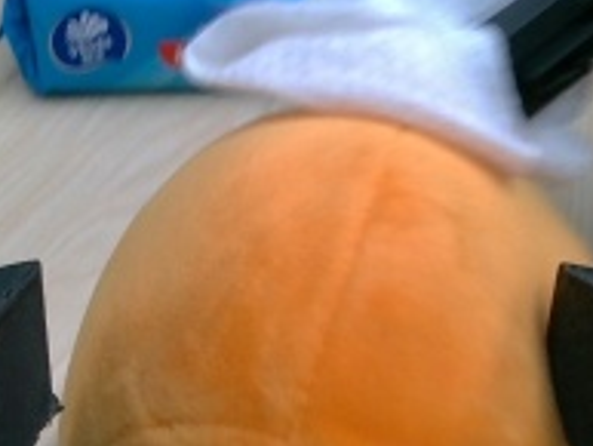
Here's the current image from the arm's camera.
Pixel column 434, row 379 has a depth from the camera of ten centimetres.
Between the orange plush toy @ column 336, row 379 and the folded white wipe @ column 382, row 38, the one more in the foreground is the orange plush toy.
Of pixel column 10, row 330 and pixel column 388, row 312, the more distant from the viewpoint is pixel column 388, row 312.
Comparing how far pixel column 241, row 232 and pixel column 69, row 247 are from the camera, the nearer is pixel column 241, row 232.
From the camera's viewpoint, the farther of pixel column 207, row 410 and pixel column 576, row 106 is pixel column 576, row 106.
